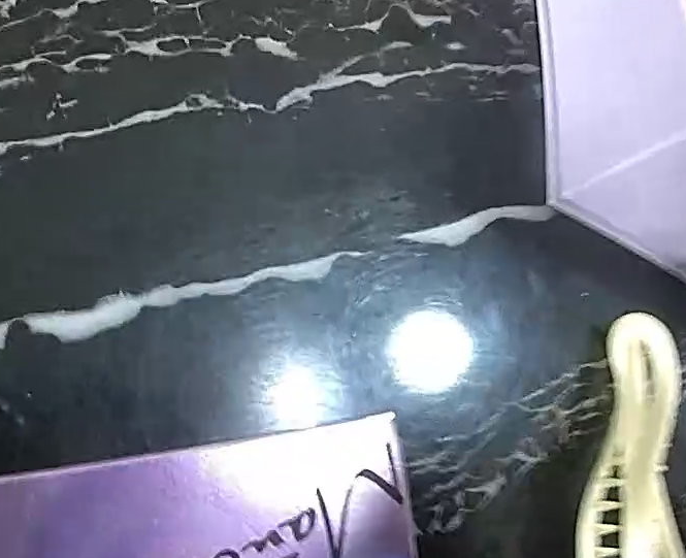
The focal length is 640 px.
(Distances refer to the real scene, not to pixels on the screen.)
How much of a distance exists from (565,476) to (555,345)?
1.31 inches

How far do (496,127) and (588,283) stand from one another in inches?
1.92

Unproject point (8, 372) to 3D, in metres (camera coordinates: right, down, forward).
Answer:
(-0.062, 0.017, 0.105)

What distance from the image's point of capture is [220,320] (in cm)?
12.5

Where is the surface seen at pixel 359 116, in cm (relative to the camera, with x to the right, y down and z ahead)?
(0.5, -3.9, 15.1)

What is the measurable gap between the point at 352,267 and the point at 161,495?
0.215 ft

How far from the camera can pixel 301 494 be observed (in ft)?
0.348

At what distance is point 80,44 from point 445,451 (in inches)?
4.82

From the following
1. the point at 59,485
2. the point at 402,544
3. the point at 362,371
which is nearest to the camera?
the point at 59,485

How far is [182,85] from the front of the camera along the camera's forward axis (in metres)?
0.135

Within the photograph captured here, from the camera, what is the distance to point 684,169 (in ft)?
0.457

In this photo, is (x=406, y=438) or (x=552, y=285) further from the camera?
(x=552, y=285)

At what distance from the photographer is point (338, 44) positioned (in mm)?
155

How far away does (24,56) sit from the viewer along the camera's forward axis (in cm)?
12.2

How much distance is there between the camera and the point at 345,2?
16.0 centimetres

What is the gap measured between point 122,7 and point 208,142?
0.041 meters

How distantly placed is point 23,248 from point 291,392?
0.061m

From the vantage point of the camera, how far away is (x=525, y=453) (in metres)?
0.147

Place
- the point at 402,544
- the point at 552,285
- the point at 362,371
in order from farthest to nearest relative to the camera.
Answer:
the point at 552,285
the point at 362,371
the point at 402,544

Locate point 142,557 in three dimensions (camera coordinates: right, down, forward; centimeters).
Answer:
(-3.1, 4.5, 9.2)

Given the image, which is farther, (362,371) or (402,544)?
(362,371)

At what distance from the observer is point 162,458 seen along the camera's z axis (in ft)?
0.321

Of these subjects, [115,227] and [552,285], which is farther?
[552,285]
